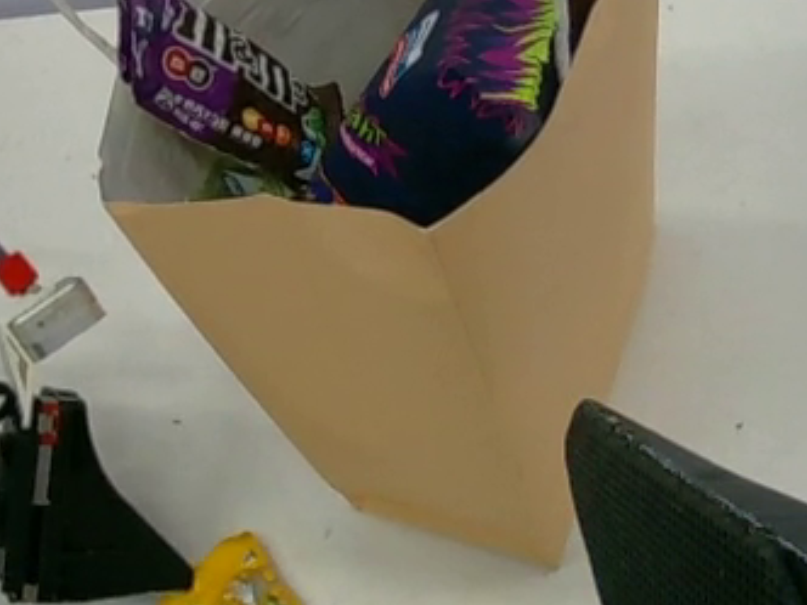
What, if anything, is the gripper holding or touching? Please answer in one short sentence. The gripper does not appear to be holding anything, although its left finger meets a yellow item at the bottom edge of the view.
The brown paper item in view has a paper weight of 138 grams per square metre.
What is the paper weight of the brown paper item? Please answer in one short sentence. Its paper weight is 138 grams per square metre.
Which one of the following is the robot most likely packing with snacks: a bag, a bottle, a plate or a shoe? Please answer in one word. Bag.
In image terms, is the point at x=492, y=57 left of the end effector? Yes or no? no
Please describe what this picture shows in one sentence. The picture shows an open brown paper bag containing packaged snacks on a white surface, with black gripper fingers at the lower edges of the view.
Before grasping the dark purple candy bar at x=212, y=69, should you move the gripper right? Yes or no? no
